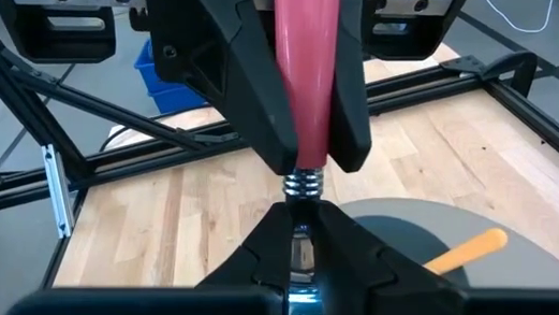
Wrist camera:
From the image, the width of the coiled collar is estimated at 1.1 centimetres.
The distance between the camera and the coiled collar comes out to 9.9 centimetres.
The 3D distance between the coiled collar at pixel [298, 184] and the orange stick at pixel [468, 249] comes to 29.4 centimetres.
